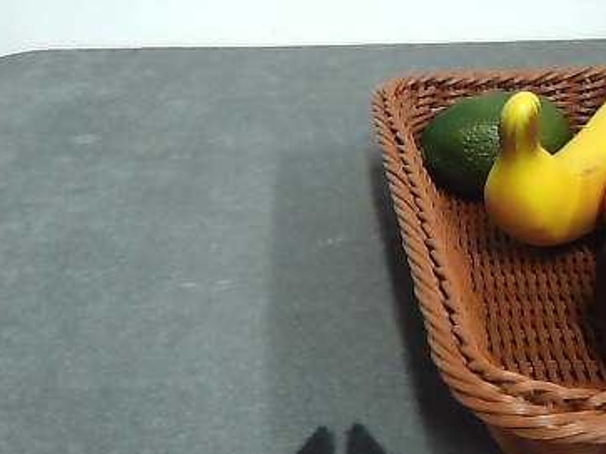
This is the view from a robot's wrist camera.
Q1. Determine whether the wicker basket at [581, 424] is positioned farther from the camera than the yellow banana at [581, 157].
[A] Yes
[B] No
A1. B

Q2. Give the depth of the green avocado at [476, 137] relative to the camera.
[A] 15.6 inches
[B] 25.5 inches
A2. A

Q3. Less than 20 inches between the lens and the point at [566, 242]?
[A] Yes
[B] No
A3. A

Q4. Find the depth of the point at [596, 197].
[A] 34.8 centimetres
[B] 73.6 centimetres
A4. A

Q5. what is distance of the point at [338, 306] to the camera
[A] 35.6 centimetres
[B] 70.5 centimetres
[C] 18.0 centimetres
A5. A

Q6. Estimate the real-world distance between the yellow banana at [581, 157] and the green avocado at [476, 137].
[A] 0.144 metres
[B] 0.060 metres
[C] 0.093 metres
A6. B

